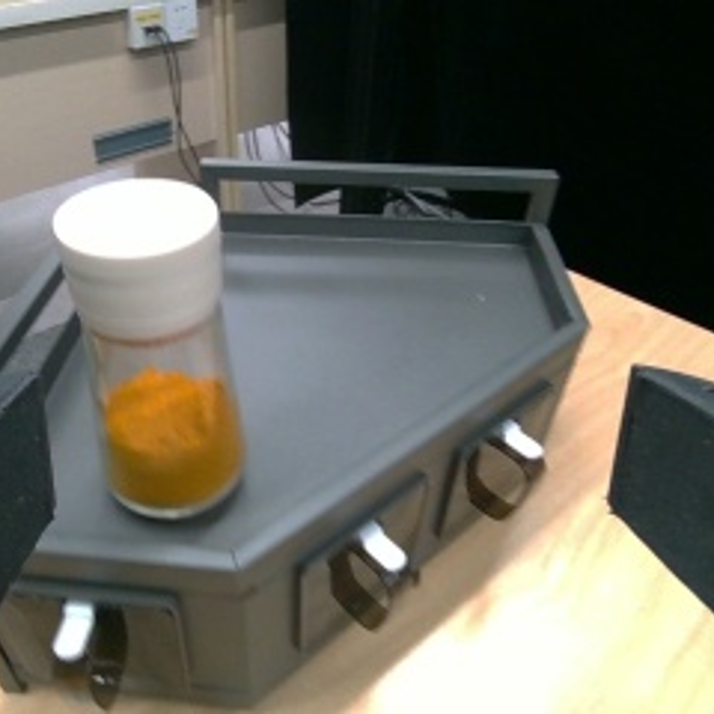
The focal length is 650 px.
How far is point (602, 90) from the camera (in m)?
1.011
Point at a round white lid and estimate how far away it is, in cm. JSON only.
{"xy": [132, 227], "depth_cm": 21.8}
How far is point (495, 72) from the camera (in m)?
1.231
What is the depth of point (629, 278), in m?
1.047
